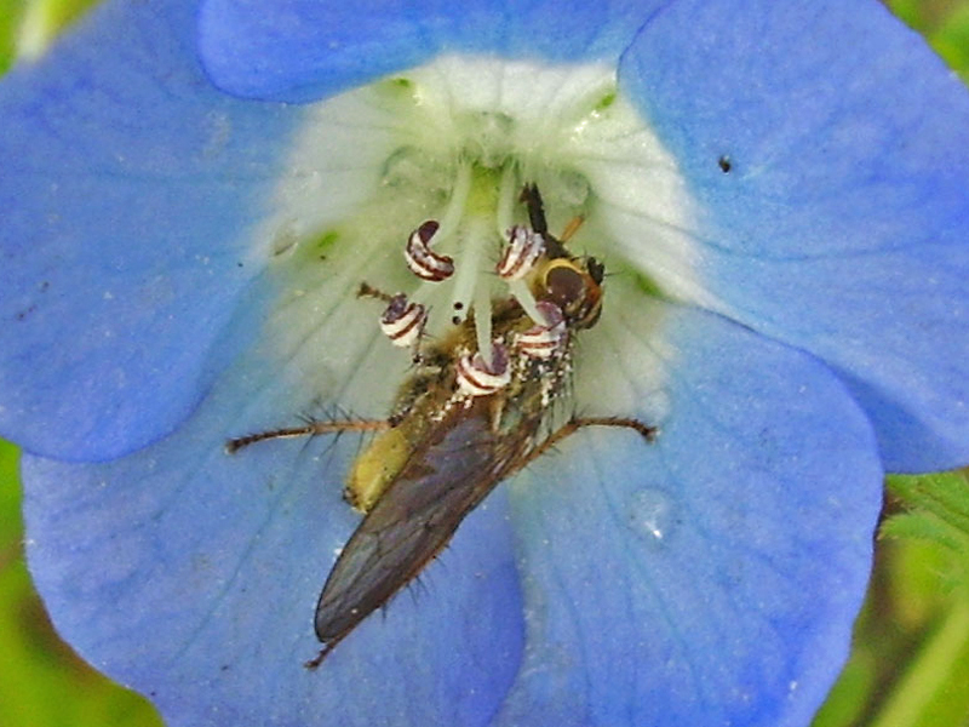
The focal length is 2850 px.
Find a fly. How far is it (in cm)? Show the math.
Location: (456, 417)
Edges: (307, 664), (579, 221)
Span in pixels = sqrt((579 - 307)^2 + (664 - 221)^2) = 520 px
Physical span ≈ 1.1 cm
Depth = focal length * physical span / span in pixels = 2850 * 1.1 / 520 = 6.0 cm
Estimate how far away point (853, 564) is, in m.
0.057
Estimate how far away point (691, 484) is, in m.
0.061
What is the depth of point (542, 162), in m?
0.062
